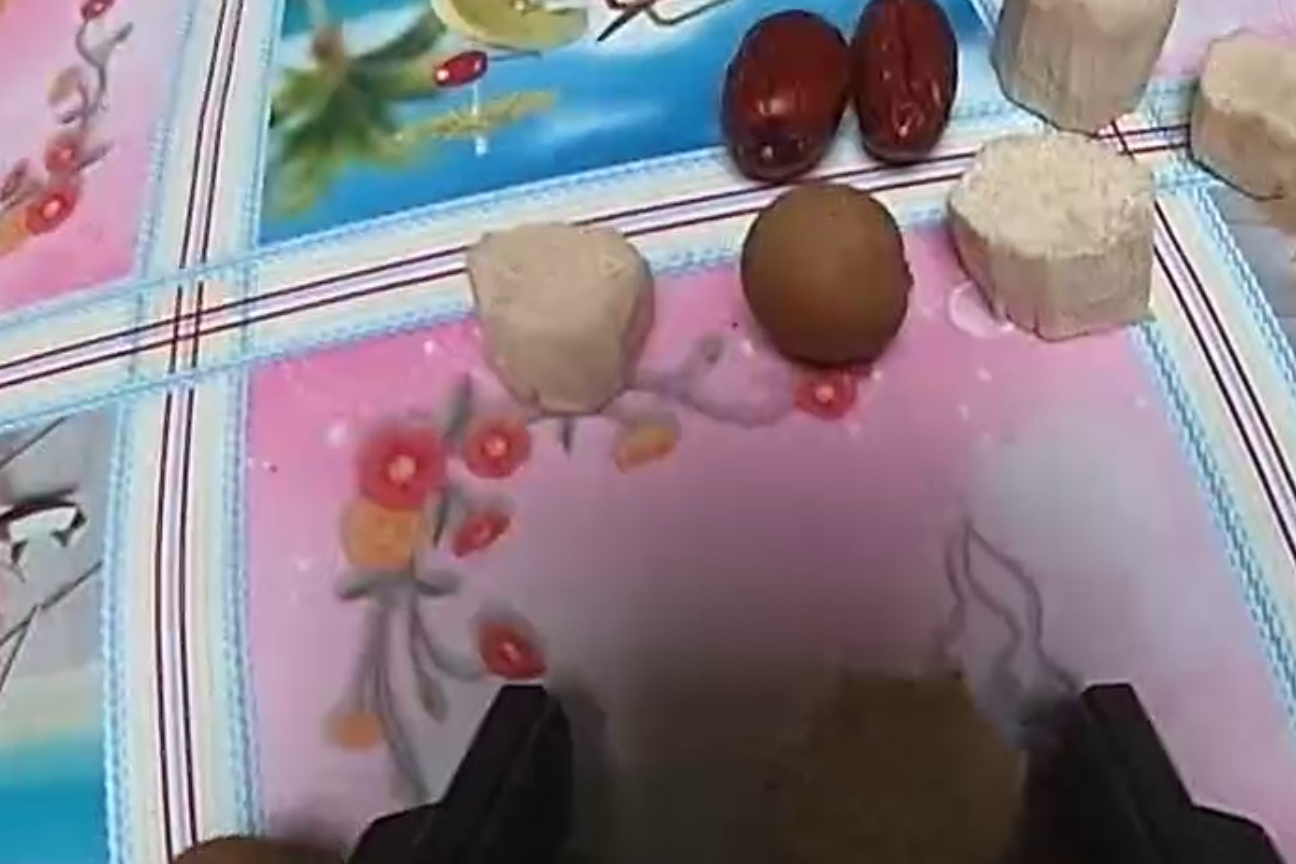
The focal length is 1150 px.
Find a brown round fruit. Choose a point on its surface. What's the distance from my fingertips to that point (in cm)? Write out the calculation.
Where the fingertips would meet: pixel (806, 726), depth ≈ 13.1 cm
Brown round fruit: pixel (826, 280), depth ≈ 13.3 cm
Ahead = object depth − fingertip depth = 13.3 − 13.1 = 0.2 cm
Right of the fingertips ≈ 0.2 cm
Down from the fingertips ≈ -5.2 cm
Total distance = √(ahead² + right² + down²) = √(0.2² + 0.2² + (-5.2)²) = 5.2 cm
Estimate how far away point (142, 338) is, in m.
0.147
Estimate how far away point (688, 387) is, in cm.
14.4
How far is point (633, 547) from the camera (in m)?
0.133
